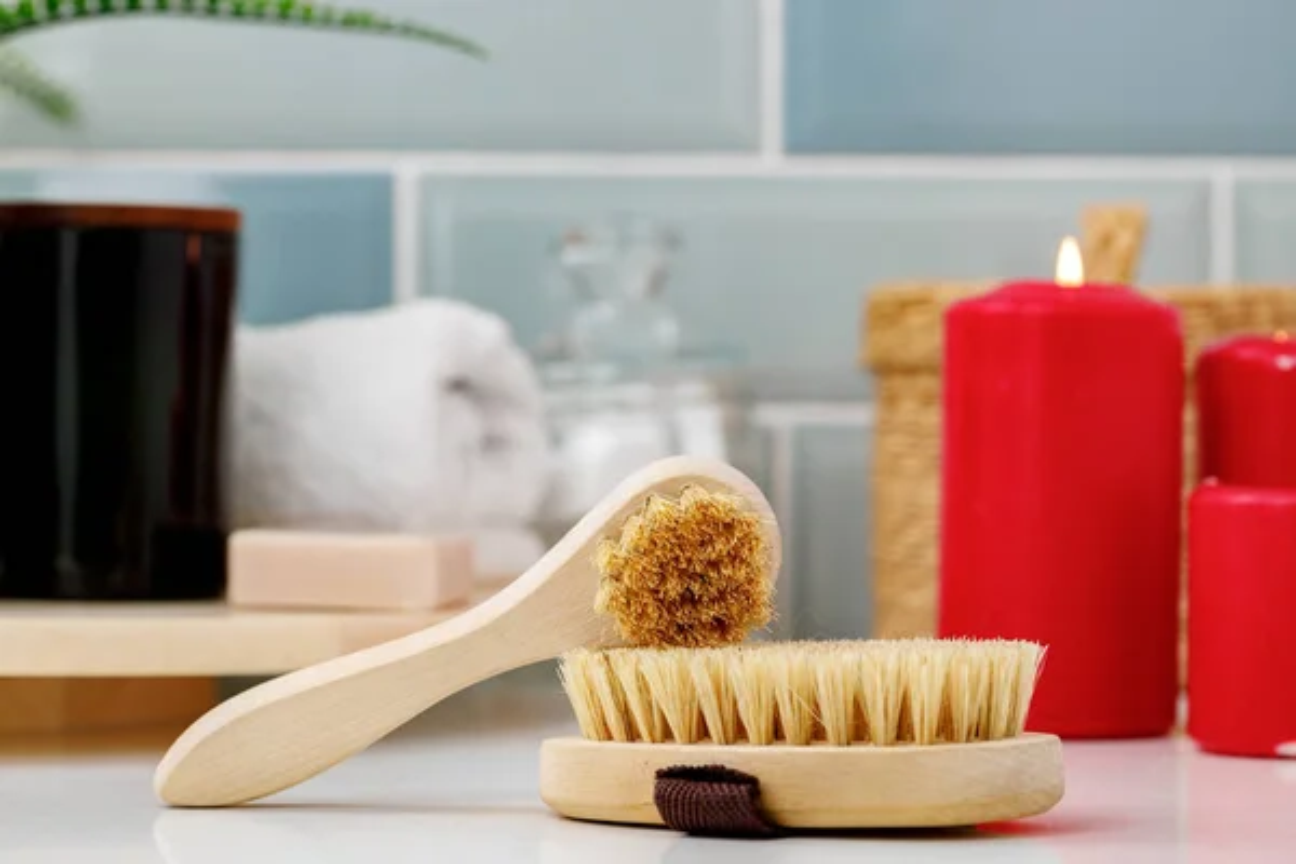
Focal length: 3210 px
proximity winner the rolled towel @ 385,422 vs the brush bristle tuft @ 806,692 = brush bristle tuft
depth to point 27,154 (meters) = 1.231
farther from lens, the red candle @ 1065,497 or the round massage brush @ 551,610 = red candle
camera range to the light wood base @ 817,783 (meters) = 0.754
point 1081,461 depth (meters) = 0.935
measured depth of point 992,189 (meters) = 1.228
